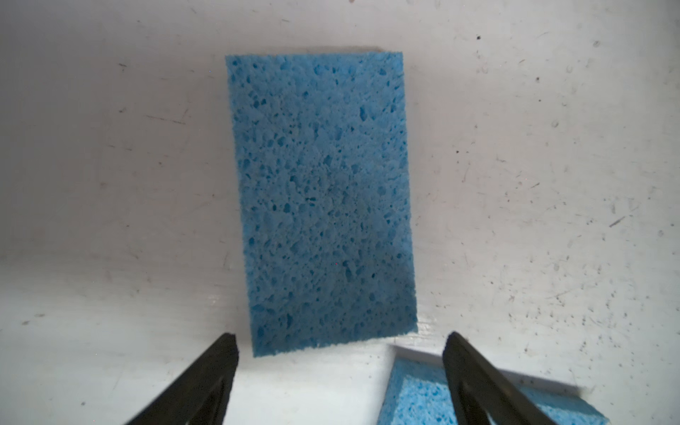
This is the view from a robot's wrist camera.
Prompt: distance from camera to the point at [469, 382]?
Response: roughly 3 inches

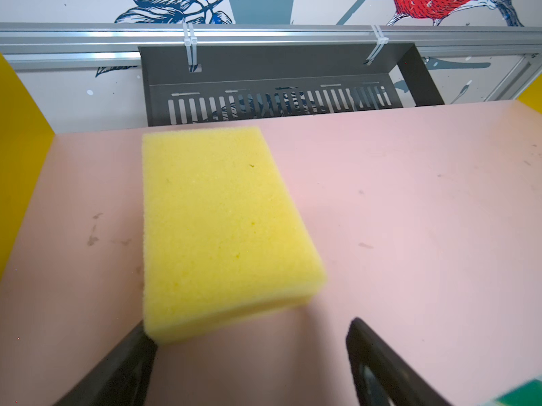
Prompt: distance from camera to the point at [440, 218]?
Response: roughly 7 inches

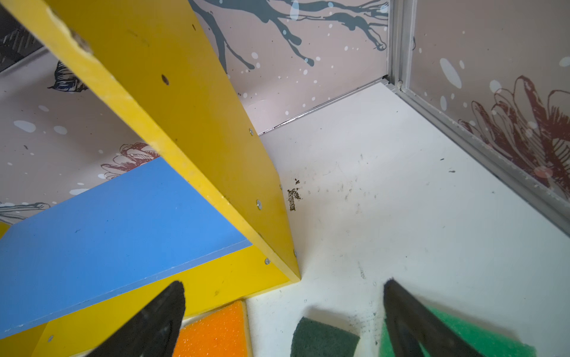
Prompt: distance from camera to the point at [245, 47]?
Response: roughly 17 inches

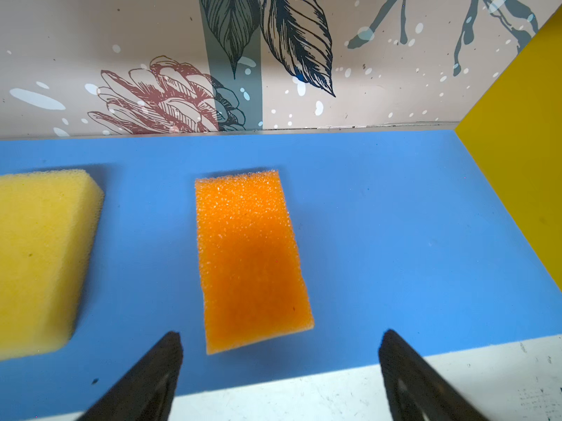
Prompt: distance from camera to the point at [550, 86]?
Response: roughly 7 inches

